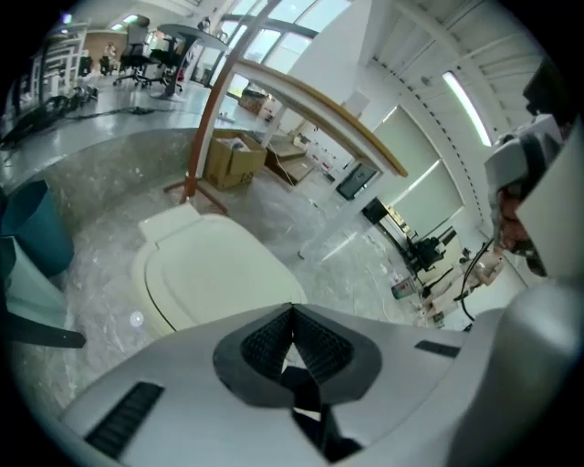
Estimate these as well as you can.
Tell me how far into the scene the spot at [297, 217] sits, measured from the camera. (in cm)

123.2 cm

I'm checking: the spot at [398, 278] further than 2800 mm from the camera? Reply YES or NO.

NO

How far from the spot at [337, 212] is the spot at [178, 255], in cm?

203.7 cm

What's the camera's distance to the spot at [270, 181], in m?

1.384 m

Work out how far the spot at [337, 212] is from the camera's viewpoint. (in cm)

197.2 cm

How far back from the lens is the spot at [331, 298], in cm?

86.8 cm

